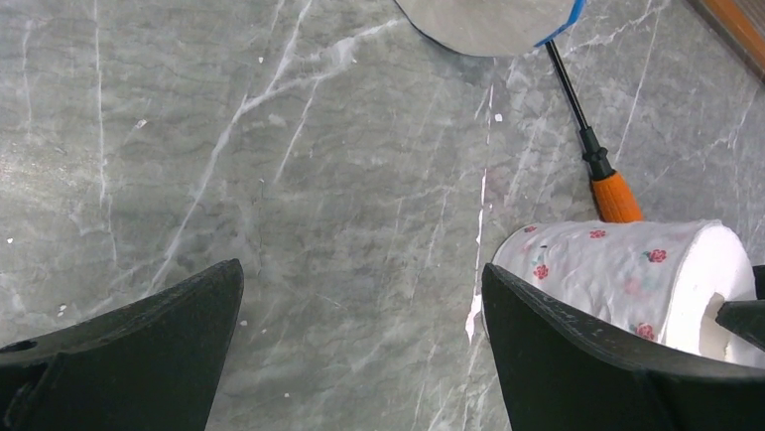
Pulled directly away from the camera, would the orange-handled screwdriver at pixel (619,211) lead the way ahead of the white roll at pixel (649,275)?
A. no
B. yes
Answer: B
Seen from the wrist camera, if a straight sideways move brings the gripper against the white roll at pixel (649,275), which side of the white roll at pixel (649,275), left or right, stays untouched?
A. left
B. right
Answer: B
